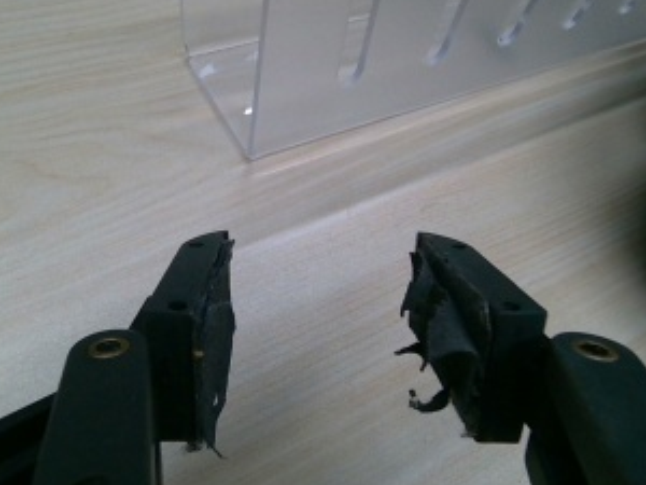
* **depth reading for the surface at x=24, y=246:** 14.4cm
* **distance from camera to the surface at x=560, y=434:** 6.8cm
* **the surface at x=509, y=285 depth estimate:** 8.2cm
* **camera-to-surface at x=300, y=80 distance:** 15.7cm
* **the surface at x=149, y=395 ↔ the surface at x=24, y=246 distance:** 11.3cm
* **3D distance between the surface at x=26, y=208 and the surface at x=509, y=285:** 15.1cm
